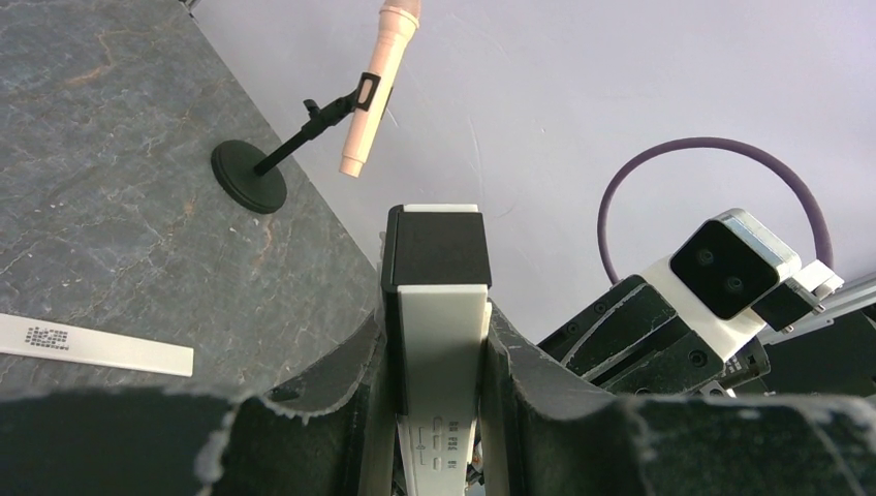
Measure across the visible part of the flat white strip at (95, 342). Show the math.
Actual span ≈ 2.6 cm
Edge pixels: (92, 364), (98, 331)
Apparent span = √((98 - 92)² + (364 - 331)²) = 34 px
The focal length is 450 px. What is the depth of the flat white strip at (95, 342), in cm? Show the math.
Depth = focal length · actual span / apparent span = 450 · 2.6 / 34 = 34.4 cm
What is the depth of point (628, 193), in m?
0.737
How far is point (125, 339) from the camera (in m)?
0.383
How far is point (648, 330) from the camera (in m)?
0.211
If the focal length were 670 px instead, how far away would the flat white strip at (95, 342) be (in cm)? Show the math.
Depth = focal length · actual span / apparent span = 670 · 2.6 / 34 = 51.2 cm
